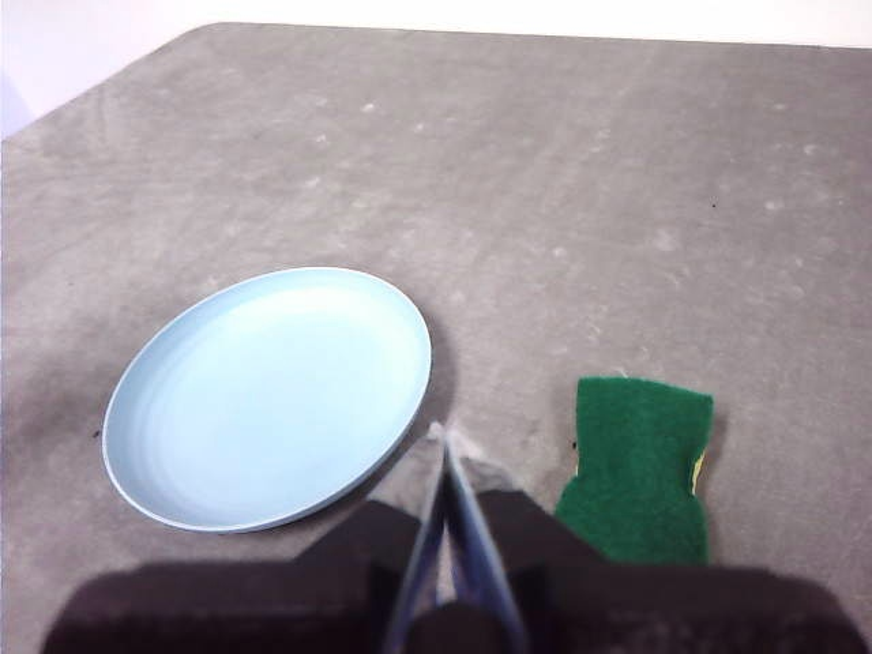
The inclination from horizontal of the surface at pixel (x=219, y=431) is 2 deg.
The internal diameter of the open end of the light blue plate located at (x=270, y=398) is 19 cm.
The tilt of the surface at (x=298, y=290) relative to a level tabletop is 37 deg.
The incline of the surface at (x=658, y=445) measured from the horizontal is 18 deg.
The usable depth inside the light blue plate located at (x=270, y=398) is 2 cm.
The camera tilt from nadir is 45 deg.
